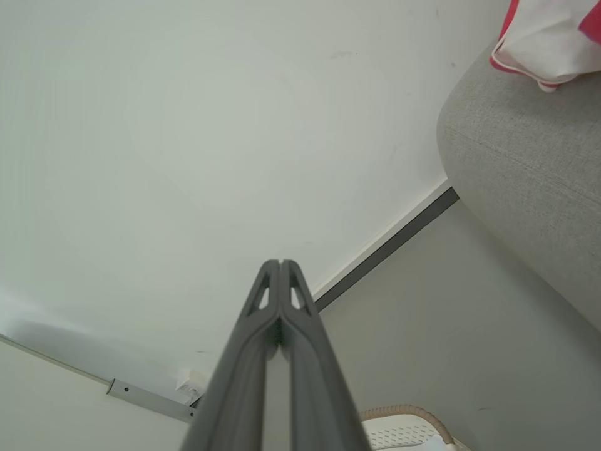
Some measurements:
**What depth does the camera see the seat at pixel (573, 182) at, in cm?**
22

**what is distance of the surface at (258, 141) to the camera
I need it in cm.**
66

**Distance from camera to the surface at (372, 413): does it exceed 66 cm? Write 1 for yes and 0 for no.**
0

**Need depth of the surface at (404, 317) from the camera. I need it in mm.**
676

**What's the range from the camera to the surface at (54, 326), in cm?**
89

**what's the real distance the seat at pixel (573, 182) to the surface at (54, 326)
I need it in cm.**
122

